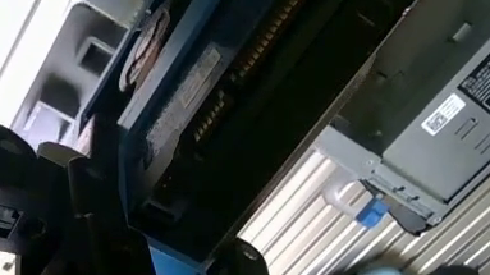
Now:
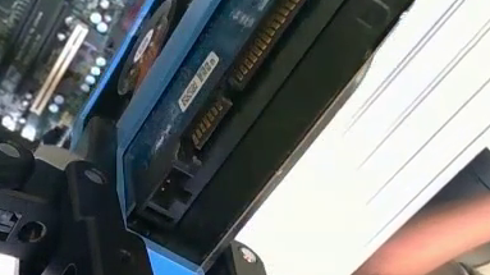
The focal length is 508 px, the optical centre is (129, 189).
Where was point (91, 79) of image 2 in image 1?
out of view
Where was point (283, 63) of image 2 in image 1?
moved
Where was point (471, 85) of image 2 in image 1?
out of view
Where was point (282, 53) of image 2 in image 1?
moved
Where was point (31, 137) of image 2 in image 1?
hidden
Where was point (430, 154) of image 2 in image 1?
out of view
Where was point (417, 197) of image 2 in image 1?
out of view
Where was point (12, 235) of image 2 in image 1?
on the gripper
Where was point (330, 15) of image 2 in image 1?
moved
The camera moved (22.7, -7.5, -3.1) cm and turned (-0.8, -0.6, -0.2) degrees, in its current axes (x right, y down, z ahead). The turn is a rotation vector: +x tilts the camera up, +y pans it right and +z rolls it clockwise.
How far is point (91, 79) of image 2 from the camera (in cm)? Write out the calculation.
In image 1: out of view, so can't triangulate
Depth by eye ≈ 42.3 cm
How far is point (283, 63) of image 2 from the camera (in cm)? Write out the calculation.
In image 1: it moved, so can't triangulate
Depth by eye ≈ 10.3 cm
